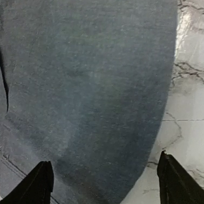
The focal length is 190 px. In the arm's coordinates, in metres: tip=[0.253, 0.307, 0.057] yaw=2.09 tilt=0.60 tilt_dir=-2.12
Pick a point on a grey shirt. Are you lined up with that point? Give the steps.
Grey shirt: pixel (71, 56)
Spot straight below the gripper: (116, 151)
Gap right in the picture ≈ -0.033 m
Gap up in the picture ≈ 0.069 m
Picture right, in the arm's axes = (cos(yaw), sin(yaw)) = (cos(2.09), sin(2.09)) = (-0.496, 0.868)
Picture up, in the arm's axes = (-sin(yaw), cos(yaw)) = (-0.868, -0.496)
Move = gap right * picture right + gap up * picture up = -0.033 * (-0.496, 0.868) + 0.069 * (-0.868, -0.496) = (-0.044, -0.063) m
New position = tip + move = (0.253, 0.307) + (-0.044, -0.063) = (0.209, 0.244) m
Length of the move = sqrt((-0.044)^2 + (-0.063)^2) = 0.077 m
Lined up (within 0.02 m)? 0.077 >= 0.02, so no
